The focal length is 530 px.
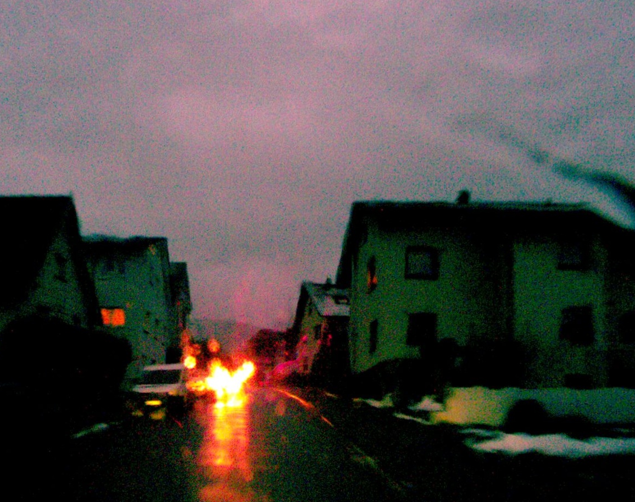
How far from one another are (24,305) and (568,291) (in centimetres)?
2013

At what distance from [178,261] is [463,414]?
53.9 m

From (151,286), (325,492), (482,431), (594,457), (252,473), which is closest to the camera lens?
(325,492)

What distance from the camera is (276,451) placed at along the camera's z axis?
9473 millimetres

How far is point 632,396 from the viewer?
14.0 m

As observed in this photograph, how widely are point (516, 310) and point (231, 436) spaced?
13759 mm

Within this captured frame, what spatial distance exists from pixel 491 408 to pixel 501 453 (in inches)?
203

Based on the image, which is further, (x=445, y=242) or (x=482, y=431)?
(x=445, y=242)

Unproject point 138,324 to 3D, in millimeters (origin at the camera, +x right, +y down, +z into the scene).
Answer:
(-10437, 4080, 30058)

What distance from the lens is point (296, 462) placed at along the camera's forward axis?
317 inches

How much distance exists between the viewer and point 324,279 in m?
58.4

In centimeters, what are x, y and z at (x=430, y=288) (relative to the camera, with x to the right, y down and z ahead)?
(463, 159, 2282)

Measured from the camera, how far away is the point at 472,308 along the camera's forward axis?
22042 millimetres

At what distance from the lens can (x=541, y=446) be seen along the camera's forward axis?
8.85m

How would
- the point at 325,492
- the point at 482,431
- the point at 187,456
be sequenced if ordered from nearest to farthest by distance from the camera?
1. the point at 325,492
2. the point at 187,456
3. the point at 482,431

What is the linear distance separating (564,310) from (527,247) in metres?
4.32

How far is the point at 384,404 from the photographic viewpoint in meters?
18.8

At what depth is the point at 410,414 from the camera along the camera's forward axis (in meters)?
14.3

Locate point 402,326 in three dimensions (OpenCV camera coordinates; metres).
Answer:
(3.45, 3.08, 22.31)

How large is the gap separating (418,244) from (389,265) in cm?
151

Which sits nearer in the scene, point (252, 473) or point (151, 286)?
point (252, 473)

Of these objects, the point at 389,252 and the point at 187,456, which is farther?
the point at 389,252

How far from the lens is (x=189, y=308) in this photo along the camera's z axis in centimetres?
6629
